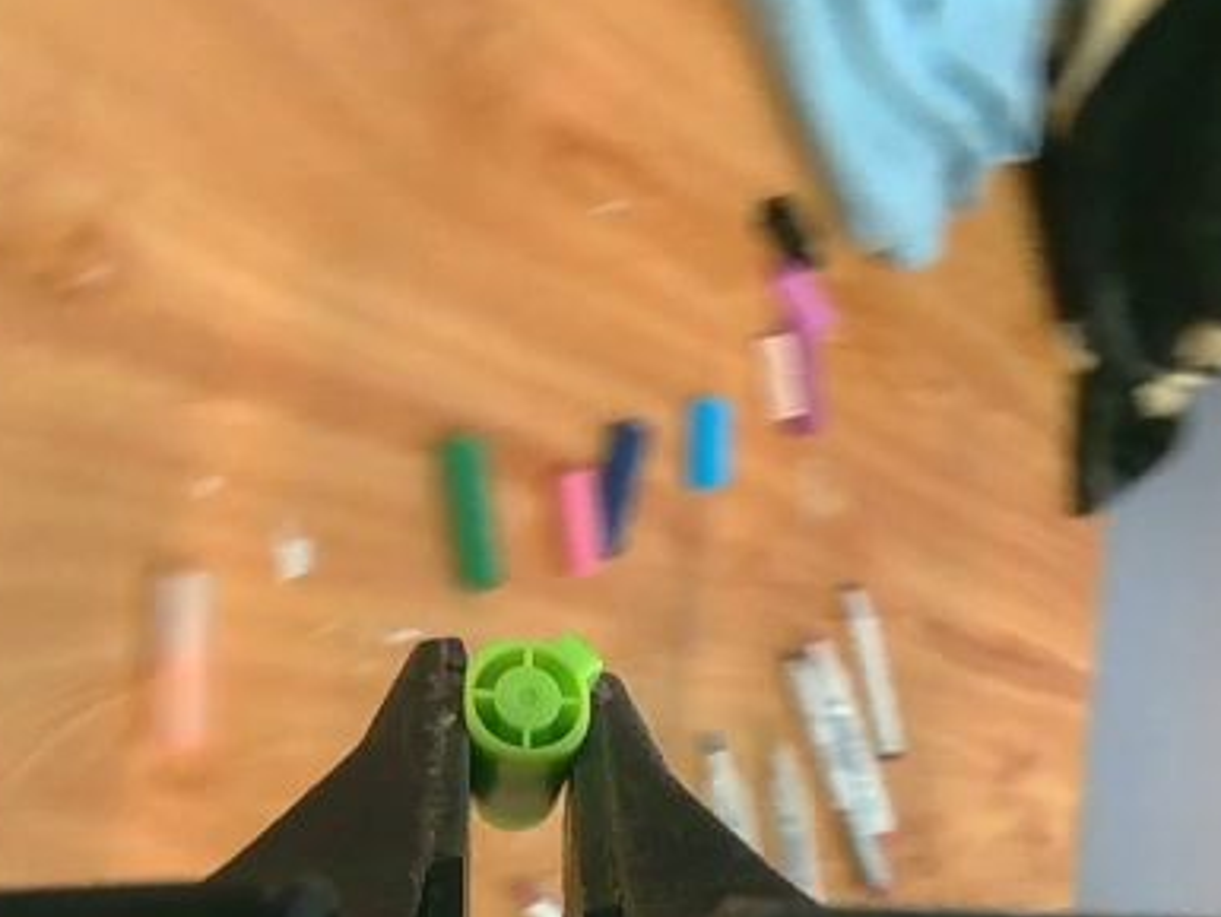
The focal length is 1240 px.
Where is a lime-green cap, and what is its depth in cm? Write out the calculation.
Position in the image: (531, 693)
Endpoints: (470, 739), (587, 729)
Span in pixels = √((587 - 470)² + (739 - 729)²) = 117 px
Actual span ≈ 1.1 cm
Distance = focal length · actual span / span in pixels = 1240 · 1.1 / 117 = 11.7 cm
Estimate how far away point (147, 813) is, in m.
0.27
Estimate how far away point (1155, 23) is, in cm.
56.0
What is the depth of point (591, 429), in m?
0.38
